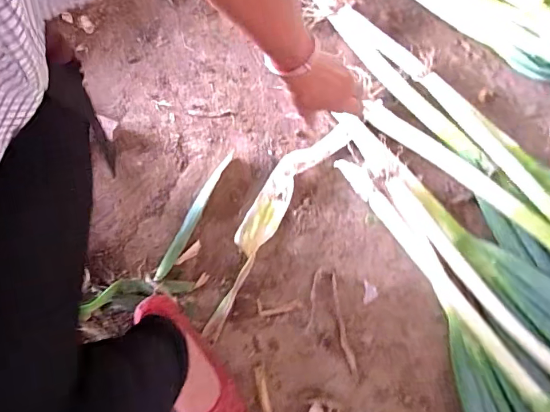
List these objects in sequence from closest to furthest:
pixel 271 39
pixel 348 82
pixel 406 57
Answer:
pixel 271 39
pixel 348 82
pixel 406 57

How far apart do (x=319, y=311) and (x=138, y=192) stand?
0.322 metres

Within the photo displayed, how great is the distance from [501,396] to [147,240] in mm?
524

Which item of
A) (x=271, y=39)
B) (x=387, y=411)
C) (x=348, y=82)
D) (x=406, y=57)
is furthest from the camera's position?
(x=406, y=57)

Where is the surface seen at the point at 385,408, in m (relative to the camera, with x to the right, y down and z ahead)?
(0.145, 0.278, 0.643)

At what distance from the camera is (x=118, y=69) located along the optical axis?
0.699 metres

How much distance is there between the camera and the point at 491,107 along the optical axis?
2.556 feet

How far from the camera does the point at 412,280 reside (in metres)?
0.693

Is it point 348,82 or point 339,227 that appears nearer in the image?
point 348,82

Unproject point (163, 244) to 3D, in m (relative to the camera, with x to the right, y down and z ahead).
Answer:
(-0.169, 0.059, 0.650)

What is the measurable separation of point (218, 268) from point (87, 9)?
482 mm

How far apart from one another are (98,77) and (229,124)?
23.0 cm

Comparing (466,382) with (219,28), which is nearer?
(466,382)

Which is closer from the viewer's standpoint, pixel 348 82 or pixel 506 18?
pixel 348 82

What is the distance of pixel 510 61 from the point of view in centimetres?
73.0

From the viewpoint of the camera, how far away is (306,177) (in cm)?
70.2

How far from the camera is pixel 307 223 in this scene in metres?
0.682

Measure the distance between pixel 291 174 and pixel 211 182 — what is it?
12.0cm

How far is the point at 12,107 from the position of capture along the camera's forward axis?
208 mm

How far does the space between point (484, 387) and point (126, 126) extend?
63.1cm

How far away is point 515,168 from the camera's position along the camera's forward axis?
706mm

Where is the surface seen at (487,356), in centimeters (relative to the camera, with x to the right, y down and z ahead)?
(28.0, 20.5, 66.2)

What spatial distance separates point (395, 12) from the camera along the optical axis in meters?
0.778
